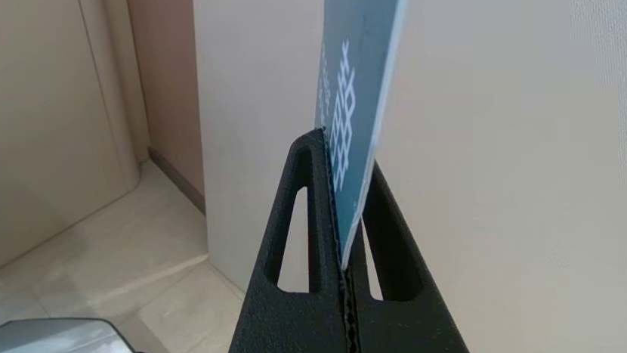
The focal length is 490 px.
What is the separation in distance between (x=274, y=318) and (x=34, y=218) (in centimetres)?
104.3

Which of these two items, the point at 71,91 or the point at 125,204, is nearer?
the point at 71,91

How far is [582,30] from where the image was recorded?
316mm

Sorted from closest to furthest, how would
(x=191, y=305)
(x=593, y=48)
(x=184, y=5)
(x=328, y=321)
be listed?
(x=328, y=321)
(x=593, y=48)
(x=184, y=5)
(x=191, y=305)

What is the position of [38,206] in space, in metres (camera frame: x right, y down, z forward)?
(-0.554, 0.061, 0.944)

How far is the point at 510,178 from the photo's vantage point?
0.414m

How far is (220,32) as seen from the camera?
56.5 centimetres

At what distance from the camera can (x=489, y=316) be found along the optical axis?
0.534 metres

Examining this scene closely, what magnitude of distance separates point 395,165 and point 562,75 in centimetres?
18.8

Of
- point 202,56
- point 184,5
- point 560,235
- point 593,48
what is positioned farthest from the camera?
point 184,5

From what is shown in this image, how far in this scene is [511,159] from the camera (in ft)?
1.318

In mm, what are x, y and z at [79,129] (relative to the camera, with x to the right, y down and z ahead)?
(-453, -90, 911)

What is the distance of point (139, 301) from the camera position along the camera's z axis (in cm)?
95.4

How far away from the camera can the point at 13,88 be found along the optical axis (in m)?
0.764

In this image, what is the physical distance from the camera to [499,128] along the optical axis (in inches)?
15.50

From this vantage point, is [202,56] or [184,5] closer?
[202,56]

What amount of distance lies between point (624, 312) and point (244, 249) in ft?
1.909

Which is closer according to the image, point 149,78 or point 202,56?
point 202,56

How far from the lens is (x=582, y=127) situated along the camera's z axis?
0.350m

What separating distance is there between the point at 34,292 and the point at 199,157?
1.427 ft

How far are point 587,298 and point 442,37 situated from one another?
0.838 ft

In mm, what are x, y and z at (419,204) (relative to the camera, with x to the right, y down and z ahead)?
(105, 28, 504)
